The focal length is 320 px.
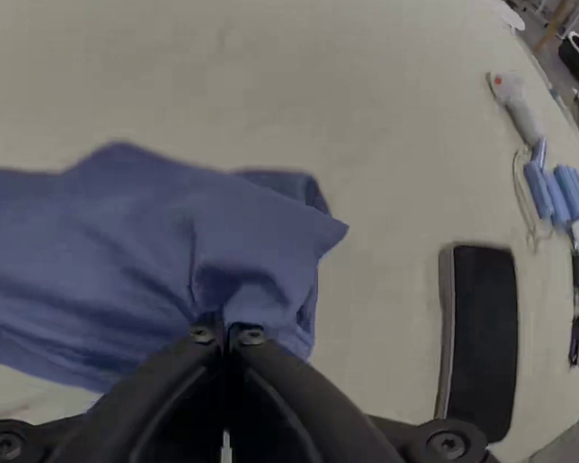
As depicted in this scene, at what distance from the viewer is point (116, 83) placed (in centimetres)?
23.2

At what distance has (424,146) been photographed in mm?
283

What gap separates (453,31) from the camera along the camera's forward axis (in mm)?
413

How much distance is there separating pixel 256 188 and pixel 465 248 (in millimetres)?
175

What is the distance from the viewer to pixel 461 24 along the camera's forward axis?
17.15 inches

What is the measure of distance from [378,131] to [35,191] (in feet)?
0.964

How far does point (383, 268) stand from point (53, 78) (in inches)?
13.27

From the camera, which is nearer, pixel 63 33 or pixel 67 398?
pixel 67 398

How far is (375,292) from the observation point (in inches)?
8.70

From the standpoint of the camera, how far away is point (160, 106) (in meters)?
0.234

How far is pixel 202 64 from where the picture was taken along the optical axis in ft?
0.854

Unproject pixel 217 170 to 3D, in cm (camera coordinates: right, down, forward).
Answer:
(-5.2, -4.4, 22.2)

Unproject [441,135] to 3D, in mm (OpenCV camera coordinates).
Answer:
(159, -91, 296)

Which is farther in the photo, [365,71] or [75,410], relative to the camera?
[365,71]

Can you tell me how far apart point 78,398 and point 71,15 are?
39.7cm

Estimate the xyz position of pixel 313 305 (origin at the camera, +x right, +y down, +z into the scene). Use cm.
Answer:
(1.6, 4.7, 20.3)

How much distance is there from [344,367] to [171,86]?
0.262 m

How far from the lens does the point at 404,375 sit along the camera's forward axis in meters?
0.205

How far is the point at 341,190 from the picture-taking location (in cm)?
24.4

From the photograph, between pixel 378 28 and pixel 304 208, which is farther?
pixel 378 28

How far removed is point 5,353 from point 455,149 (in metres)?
0.420

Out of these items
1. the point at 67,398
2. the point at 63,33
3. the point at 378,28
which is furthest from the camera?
the point at 378,28

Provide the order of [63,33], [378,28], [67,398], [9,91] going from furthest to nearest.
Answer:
1. [378,28]
2. [63,33]
3. [9,91]
4. [67,398]
